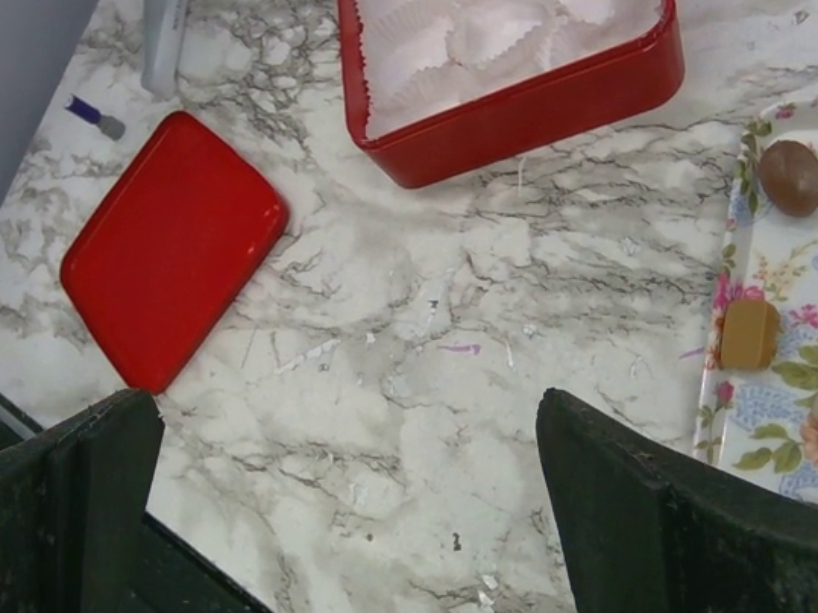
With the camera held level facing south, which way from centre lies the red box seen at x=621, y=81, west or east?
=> West.
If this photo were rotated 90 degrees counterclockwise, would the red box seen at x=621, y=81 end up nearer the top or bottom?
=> Top.
